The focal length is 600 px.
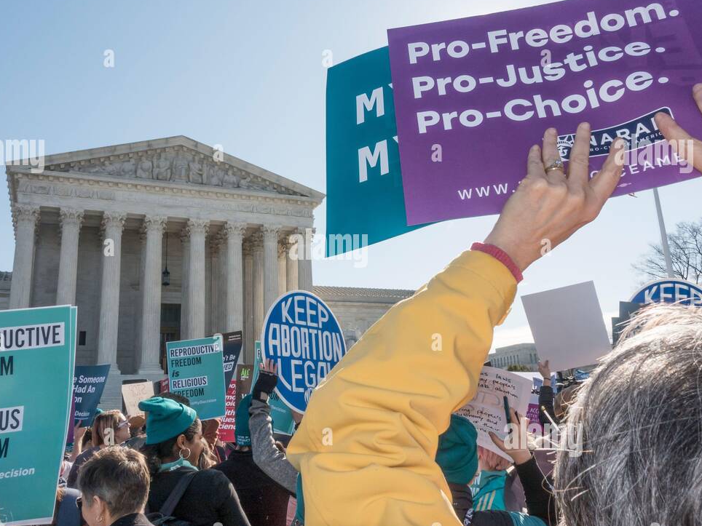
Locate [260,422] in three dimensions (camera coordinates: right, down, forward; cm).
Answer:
(-69, 120, 447)

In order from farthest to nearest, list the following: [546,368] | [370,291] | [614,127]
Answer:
[370,291] → [546,368] → [614,127]

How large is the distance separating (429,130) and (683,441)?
1.61 meters

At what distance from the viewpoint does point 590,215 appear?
1477 millimetres

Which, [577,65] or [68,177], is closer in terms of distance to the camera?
[577,65]

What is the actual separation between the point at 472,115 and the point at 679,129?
2.41ft

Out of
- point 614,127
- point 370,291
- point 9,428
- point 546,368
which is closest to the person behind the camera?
point 614,127

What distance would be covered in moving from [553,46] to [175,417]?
347cm

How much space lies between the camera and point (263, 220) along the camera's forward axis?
40482 mm

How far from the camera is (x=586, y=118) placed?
2.32 meters

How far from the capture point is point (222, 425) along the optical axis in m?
10.1

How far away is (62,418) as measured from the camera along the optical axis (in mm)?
3011

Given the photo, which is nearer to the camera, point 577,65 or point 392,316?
point 392,316

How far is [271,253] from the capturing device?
39931 mm

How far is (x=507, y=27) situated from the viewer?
2524 mm

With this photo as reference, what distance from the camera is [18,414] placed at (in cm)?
299

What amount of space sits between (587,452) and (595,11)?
2.05 m

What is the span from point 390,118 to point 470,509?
6.77 feet

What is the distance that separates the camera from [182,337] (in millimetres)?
36961

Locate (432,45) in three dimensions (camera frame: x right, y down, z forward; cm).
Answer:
(33, -89, 249)

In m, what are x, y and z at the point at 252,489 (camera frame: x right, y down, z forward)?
(-0.78, 1.78, 4.64)

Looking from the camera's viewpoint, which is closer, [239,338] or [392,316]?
[392,316]

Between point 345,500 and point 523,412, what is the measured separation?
2710 millimetres
